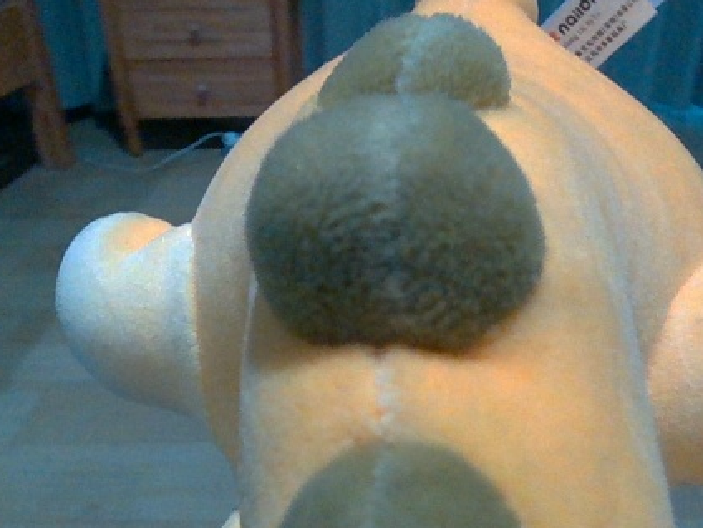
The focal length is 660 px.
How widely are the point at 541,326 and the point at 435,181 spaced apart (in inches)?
0.79

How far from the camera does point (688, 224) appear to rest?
0.116m

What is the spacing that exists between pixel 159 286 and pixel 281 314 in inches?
2.89

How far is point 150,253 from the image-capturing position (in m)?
0.139

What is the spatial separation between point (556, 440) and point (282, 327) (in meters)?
0.029

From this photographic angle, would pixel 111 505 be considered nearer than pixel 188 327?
No

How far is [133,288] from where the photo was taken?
13.4 centimetres

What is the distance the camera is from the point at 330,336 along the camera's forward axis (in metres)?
0.062

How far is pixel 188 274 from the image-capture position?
0.125 meters

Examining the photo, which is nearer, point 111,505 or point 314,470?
point 314,470

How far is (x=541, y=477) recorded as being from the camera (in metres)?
0.059

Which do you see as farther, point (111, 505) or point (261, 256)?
point (111, 505)

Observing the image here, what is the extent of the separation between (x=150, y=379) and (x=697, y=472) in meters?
0.108

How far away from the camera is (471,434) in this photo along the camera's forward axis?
0.194ft

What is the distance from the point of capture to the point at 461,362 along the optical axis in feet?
0.202

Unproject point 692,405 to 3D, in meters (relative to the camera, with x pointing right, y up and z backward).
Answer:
(0.059, -0.024, -0.109)

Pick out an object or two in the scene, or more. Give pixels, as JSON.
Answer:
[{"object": "white label", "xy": [604, 7]}, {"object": "plush animal", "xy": [475, 402]}]

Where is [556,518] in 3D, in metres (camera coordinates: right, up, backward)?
(0.019, -0.023, -0.059)
